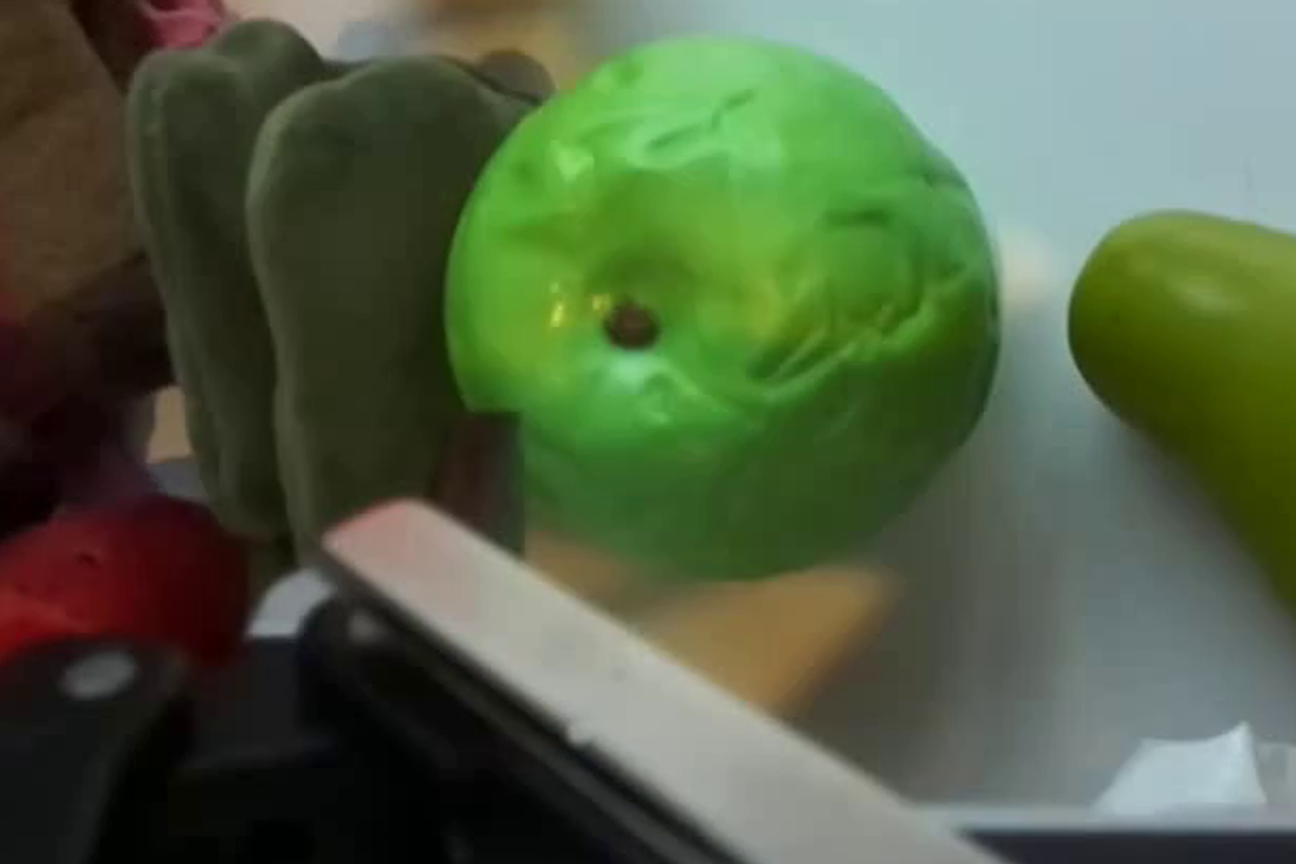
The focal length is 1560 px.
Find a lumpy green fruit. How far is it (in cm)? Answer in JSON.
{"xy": [723, 313], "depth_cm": 19.8}
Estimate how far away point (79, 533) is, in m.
0.256
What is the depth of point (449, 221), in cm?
23.0
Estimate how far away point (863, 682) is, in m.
0.263
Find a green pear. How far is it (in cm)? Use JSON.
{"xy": [1263, 334], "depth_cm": 20.4}
